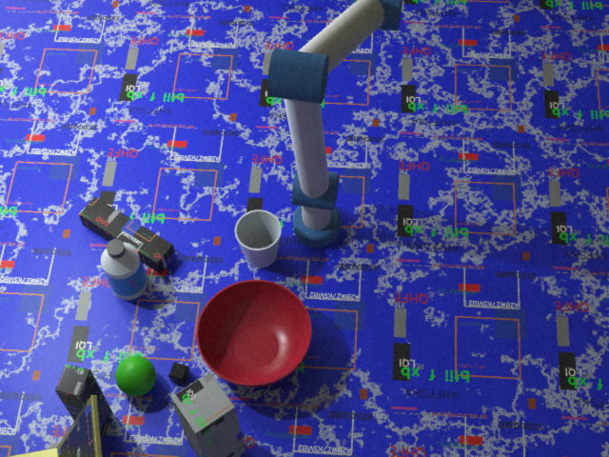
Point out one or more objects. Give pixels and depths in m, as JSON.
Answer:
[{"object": "box", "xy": [128, 232], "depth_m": 1.854}]

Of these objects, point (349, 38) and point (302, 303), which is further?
point (302, 303)

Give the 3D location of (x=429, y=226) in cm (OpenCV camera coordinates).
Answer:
(22.6, -0.4, 189.1)

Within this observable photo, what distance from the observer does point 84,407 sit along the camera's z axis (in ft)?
5.141

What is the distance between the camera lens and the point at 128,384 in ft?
5.553

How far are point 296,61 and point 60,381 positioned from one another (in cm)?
60.3

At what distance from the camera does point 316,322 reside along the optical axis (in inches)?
70.90

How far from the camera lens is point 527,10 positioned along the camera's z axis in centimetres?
213.9

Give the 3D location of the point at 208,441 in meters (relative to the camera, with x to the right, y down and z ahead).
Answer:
(-0.142, 0.316, 1.554)

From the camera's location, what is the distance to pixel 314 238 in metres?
1.846

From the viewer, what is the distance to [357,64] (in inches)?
81.96

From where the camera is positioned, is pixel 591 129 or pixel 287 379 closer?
pixel 287 379

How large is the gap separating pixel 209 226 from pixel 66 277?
0.271 metres

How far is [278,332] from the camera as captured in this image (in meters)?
1.787

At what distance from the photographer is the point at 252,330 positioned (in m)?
1.791

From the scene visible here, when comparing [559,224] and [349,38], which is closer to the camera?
[349,38]

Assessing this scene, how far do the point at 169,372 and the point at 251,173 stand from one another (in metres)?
0.426

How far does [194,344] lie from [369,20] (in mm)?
642
